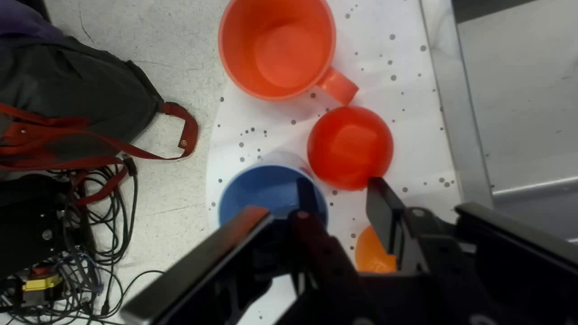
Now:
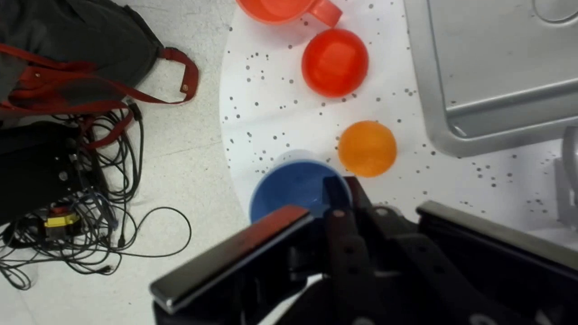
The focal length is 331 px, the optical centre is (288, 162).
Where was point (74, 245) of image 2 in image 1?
[53, 311]
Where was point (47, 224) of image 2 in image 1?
[25, 287]
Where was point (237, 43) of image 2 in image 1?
[229, 116]
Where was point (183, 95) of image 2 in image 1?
[181, 150]
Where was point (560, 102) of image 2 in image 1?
out of view
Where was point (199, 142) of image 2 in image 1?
[196, 200]
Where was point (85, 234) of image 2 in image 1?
[66, 299]
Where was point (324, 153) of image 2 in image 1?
hidden
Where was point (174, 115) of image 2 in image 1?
[171, 171]
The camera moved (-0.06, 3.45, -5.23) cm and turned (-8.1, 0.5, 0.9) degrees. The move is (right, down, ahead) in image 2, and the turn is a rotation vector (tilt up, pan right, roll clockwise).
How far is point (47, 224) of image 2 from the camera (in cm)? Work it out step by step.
Match in image 1: (25, 287)
Lens distortion: small
Corrected for the turn = (25, 287) rotated by (8.1, -0.5, -0.9) degrees = (33, 240)
Parallax in y = 240 - 224 = 16 px
Pixels from centre = 240 - 162 = 78 px
Depth = (focal length * move down - pixels from centre * move ahead) / parallax = (331 * 3.45 - 78 * (-5.23)) / 16 = (1141.95 - (-407.94)) / 16 = 1549.89 / 16 = 96.9 cm
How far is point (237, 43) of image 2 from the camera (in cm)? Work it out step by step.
Match in image 1: (229, 116)
Lens distortion: small
Corrected for the turn = (229, 116) rotated by (8.1, -0.5, -0.9) degrees = (223, 68)
Parallax in y = 68 - 43 = 25 px
Pixels from centre = 68 - 162 = -94 px
Depth = (focal length * move down - pixels from centre * move ahead) / parallax = (331 * 3.45 - (-94) * (-5.23)) / 25 = (1141.95 - 491.62) / 25 = 650.33 / 25 = 26.0 cm
